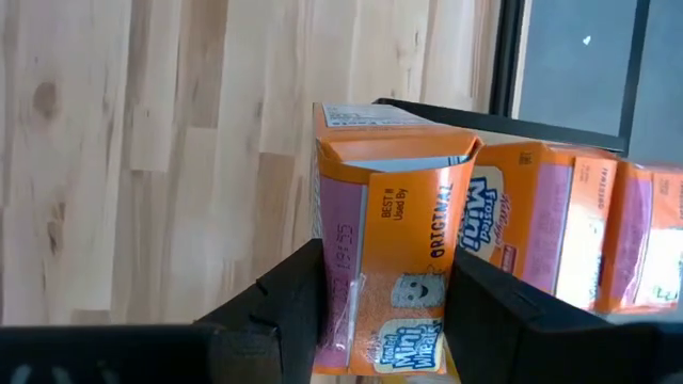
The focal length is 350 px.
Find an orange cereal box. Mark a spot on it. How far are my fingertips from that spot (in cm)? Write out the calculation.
Where the fingertips would meet: at (381, 251), depth ~ 10.9 cm
Orange cereal box: at (395, 245), depth ~ 8.1 cm
Ahead = object depth - fingertip depth = 8.1 - 10.9 = -2.8 cm
Right of the fingertips ~ 0.0 cm
Down from the fingertips ~ -0.6 cm
Total distance = sqrt(ahead**2 + right**2 + down**2) = sqrt((-2.8)**2 + 0.0**2 + (-0.6)**2) = 2.9 cm
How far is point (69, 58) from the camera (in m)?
0.322
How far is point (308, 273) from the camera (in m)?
0.081
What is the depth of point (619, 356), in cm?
3.9
